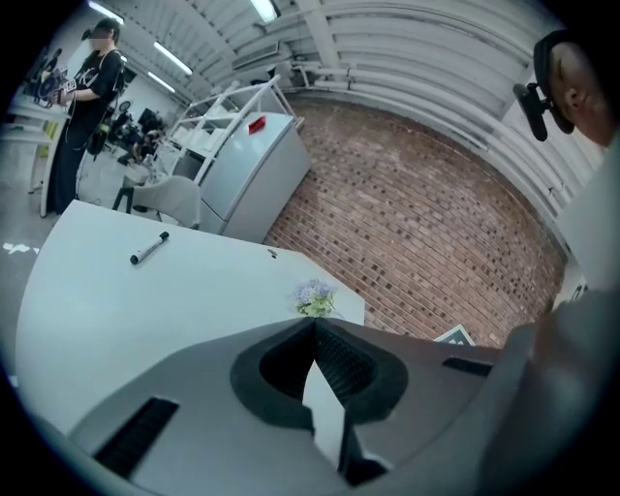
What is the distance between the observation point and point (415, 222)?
1.064 metres

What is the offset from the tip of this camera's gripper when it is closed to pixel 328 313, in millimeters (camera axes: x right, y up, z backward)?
(48, -179, -359)

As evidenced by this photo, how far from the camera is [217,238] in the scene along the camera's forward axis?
47.5 centimetres

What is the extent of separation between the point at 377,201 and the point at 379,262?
0.526m

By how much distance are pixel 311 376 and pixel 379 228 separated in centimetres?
116.6

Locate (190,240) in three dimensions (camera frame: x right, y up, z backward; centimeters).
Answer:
(-34.9, 1.3, -34.8)

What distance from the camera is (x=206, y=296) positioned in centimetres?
23.6

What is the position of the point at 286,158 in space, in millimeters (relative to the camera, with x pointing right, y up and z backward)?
(-201, 674, -1027)

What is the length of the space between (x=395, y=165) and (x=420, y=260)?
2.886ft

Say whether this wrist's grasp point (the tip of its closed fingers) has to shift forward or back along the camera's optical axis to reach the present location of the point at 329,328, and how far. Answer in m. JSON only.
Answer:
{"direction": "back", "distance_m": 0.022}

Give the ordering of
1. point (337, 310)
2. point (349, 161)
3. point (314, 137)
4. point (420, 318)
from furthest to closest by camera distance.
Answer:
point (314, 137) > point (349, 161) > point (420, 318) > point (337, 310)

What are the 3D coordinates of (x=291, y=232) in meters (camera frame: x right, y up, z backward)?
(-0.206, 0.129, -1.406)

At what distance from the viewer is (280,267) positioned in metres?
0.609

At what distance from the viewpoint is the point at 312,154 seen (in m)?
1.433

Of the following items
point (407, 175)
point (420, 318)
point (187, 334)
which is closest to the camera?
point (187, 334)

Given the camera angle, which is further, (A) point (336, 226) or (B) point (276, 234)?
(B) point (276, 234)

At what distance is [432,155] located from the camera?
103.5cm

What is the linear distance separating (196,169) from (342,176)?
5.837 ft

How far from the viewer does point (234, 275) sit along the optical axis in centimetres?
35.9

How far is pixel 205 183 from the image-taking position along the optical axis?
3.361 ft

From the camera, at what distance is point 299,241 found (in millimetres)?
1368

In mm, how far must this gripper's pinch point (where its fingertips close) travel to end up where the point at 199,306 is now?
230

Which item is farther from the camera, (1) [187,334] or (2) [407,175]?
(2) [407,175]

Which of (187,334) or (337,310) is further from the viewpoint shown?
(337,310)

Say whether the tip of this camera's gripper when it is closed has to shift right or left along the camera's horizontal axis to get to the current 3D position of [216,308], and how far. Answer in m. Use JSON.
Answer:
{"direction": "left", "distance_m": 0.184}

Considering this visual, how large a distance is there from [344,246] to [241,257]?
0.920 meters

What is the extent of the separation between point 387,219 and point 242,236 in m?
1.227
